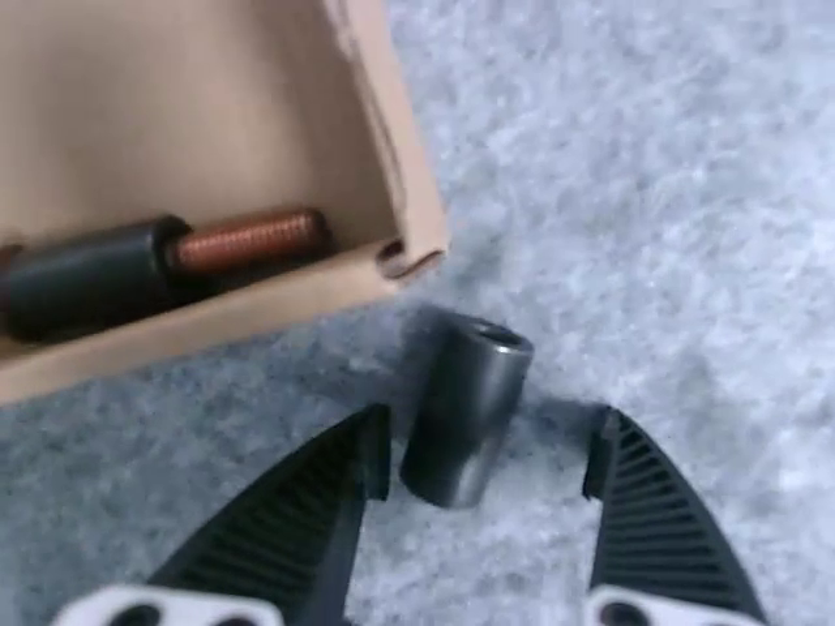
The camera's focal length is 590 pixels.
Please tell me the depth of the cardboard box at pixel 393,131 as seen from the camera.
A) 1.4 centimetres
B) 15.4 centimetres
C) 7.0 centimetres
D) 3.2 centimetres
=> C
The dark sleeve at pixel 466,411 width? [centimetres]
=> 1.8 centimetres
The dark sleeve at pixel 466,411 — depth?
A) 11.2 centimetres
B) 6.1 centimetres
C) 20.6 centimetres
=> A
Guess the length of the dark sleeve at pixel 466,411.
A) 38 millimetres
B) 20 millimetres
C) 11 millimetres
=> A
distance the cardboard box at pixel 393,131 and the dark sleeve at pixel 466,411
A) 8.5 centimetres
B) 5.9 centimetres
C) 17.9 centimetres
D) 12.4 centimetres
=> B
